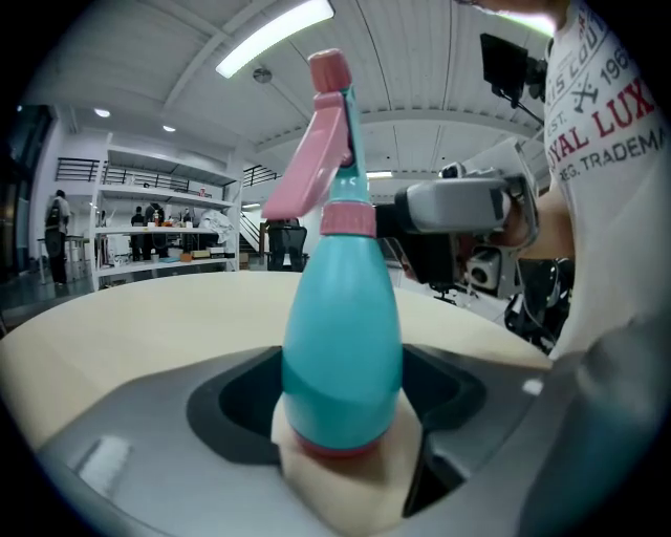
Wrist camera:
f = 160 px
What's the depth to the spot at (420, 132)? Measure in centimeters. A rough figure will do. 192 centimeters
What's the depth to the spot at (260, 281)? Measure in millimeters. 496 millimeters
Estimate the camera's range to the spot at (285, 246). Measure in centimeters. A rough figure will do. 204 centimeters
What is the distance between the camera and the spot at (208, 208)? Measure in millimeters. 2037 millimeters
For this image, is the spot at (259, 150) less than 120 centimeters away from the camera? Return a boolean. false
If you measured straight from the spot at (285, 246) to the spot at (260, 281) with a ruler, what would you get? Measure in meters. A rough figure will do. 1.65 meters
